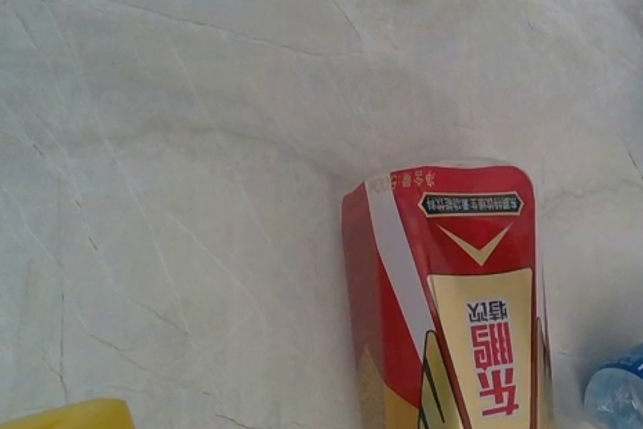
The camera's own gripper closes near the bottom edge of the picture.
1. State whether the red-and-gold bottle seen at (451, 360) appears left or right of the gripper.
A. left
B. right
B.
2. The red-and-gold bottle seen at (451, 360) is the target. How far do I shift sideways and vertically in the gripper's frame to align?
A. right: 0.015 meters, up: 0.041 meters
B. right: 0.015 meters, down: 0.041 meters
B.
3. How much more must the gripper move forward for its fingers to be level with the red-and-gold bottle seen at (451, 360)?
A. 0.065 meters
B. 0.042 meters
A.
